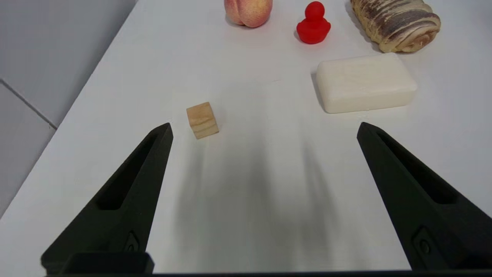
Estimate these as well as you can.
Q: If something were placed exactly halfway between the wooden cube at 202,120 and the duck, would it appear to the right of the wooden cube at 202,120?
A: Yes.
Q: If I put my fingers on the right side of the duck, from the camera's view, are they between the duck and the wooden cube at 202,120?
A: No.
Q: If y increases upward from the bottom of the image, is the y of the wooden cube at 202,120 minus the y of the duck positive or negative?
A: Negative.
